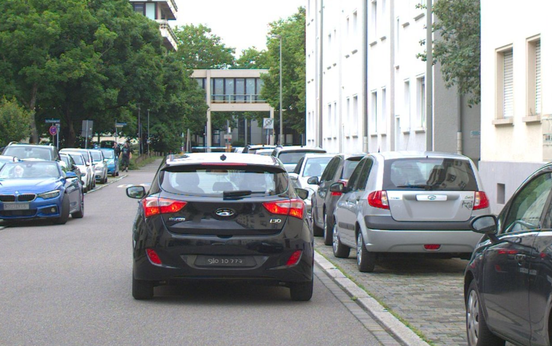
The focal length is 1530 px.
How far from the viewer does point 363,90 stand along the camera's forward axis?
58.5m

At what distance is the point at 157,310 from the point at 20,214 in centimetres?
1717

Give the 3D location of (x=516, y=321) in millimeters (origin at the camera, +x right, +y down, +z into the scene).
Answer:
(1556, 951, 9935)

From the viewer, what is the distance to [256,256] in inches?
559

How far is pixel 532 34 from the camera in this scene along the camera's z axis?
28.9 meters

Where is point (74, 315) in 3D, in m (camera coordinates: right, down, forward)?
(-1.83, 1.29, 13.86)

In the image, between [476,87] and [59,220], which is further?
[476,87]

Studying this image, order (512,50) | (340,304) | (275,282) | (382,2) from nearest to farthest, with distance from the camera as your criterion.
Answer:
(275,282), (340,304), (512,50), (382,2)

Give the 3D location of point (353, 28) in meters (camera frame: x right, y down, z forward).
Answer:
(3.17, -5.88, 62.94)

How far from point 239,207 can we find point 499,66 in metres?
18.8

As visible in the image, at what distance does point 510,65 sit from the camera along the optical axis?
31140 mm

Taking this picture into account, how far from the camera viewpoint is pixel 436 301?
15777 mm

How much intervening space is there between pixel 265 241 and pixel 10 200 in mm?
17783

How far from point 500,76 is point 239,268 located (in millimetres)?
18829

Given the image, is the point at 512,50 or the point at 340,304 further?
the point at 512,50

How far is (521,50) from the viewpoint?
29.9 metres

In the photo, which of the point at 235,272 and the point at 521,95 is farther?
the point at 521,95

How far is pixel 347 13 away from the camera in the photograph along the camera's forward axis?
65.3 meters

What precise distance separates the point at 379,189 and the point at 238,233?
460 centimetres

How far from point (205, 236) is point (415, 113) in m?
31.3

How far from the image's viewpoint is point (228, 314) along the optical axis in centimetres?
1415

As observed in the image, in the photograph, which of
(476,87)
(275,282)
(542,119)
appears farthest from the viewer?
(476,87)

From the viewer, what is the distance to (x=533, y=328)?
9.65m
